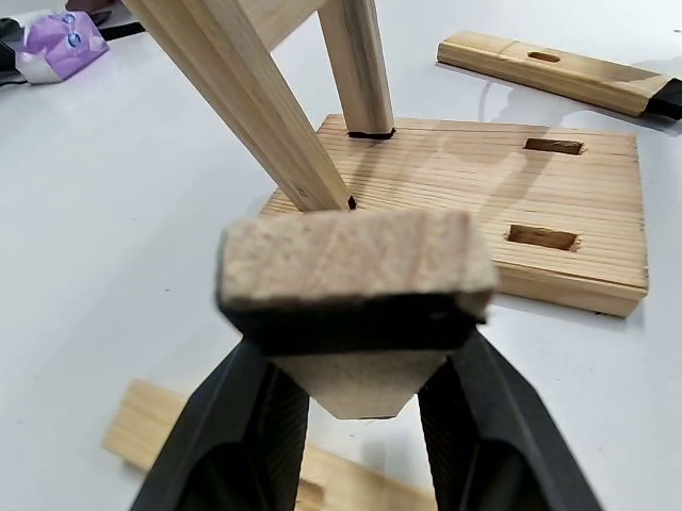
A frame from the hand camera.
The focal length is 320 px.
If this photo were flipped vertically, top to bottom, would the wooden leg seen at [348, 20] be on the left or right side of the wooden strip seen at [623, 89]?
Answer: left
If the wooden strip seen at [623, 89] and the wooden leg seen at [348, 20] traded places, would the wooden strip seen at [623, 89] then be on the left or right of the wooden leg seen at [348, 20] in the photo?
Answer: left
